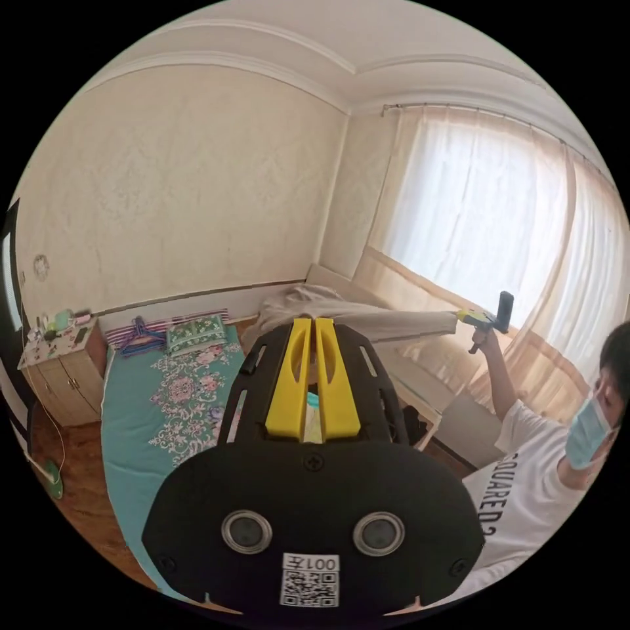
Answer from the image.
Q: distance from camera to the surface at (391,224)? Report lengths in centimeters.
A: Relative to the camera, the surface at (391,224) sits at a depth of 140.5 cm.
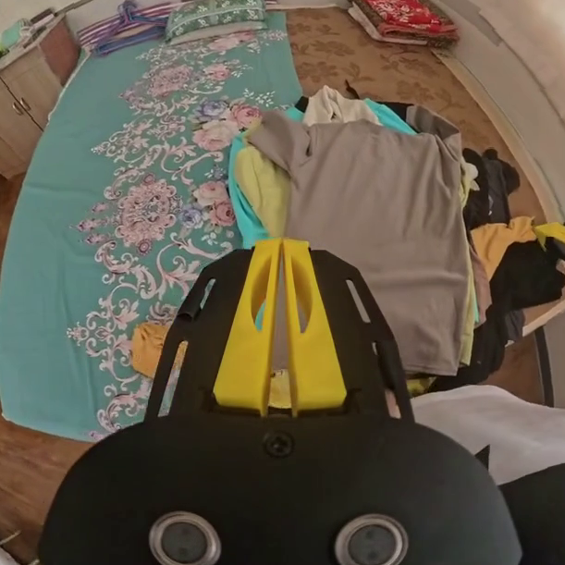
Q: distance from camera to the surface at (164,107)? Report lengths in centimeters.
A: Relative to the camera, the surface at (164,107) sits at a depth of 76.0 cm.
